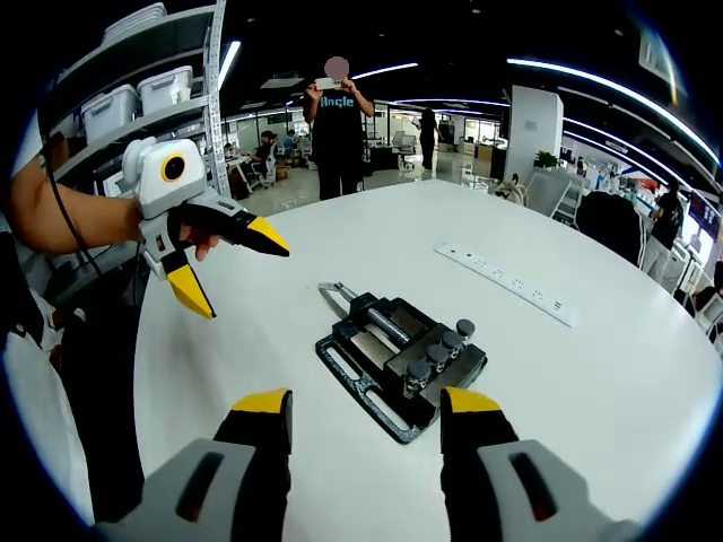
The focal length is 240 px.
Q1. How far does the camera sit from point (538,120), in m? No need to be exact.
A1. Approx. 2.77 meters.

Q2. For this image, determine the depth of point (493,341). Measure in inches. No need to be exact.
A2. Approx. 10 inches.

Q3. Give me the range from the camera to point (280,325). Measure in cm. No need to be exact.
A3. Approx. 30 centimeters.

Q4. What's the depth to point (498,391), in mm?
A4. Approx. 208 millimeters.

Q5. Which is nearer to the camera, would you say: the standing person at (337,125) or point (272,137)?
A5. The standing person at (337,125).

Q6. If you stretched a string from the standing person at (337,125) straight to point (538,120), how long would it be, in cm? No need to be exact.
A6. Approx. 420 centimeters.

